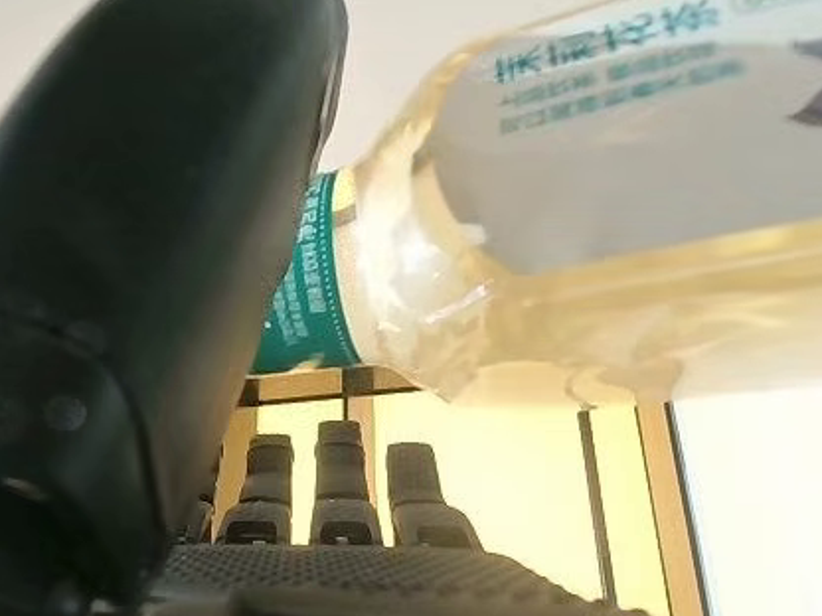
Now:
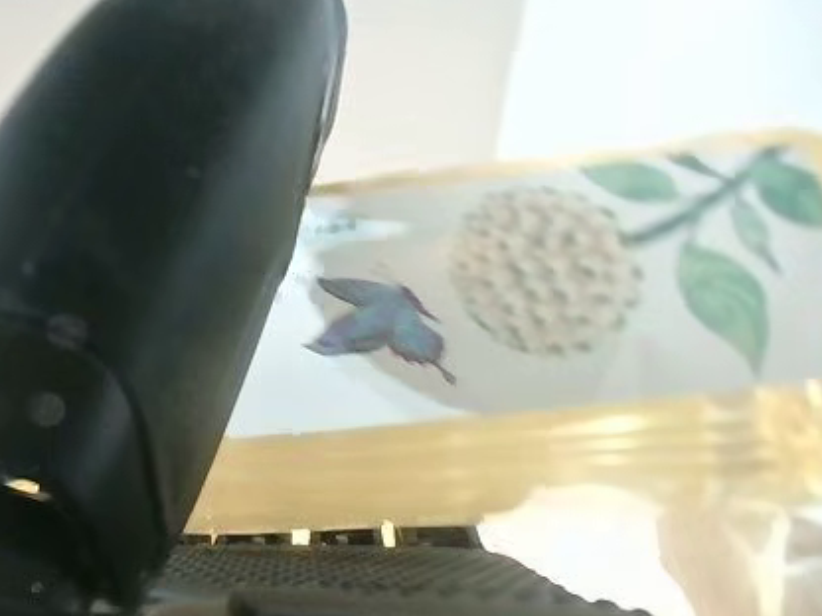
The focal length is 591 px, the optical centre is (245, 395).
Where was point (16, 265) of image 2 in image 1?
on the gripper
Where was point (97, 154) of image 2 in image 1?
on the gripper
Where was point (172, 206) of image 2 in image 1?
on the gripper
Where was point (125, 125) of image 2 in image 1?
on the gripper
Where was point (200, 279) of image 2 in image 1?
on the gripper
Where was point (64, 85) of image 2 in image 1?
on the gripper
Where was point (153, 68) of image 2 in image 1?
on the gripper
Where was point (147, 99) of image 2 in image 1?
on the gripper
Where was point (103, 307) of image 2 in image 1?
on the gripper
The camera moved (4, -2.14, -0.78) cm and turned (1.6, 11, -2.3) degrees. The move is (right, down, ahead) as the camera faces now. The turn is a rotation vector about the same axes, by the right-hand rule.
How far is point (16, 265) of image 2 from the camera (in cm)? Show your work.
Match in image 1: it moves with the camera, so can't triangulate
Depth: about 5.0 cm
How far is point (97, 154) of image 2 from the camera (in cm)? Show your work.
Match in image 1: it moves with the camera, so can't triangulate
Depth: about 5.5 cm
